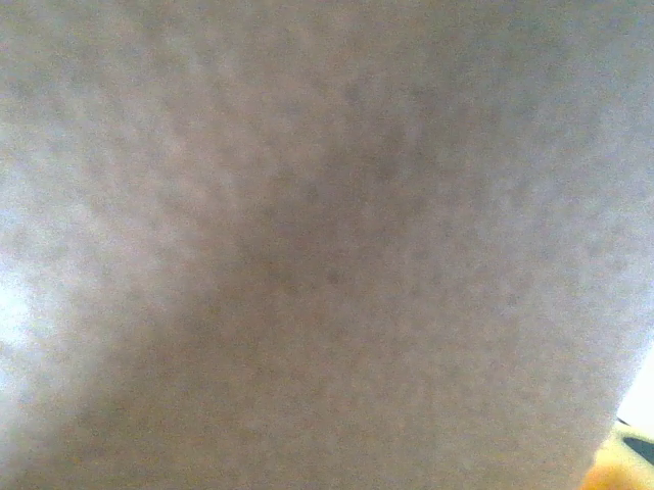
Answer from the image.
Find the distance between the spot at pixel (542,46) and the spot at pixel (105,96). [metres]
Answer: 0.023 metres
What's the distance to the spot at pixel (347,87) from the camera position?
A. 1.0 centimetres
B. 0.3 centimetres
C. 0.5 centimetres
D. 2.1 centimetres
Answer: D.
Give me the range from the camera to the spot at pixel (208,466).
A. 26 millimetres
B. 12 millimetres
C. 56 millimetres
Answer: A.
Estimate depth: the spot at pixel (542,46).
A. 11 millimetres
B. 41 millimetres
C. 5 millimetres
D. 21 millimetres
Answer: D.
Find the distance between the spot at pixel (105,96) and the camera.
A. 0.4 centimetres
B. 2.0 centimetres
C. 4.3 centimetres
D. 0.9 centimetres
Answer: B.
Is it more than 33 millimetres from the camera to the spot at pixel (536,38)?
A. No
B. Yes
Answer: A.
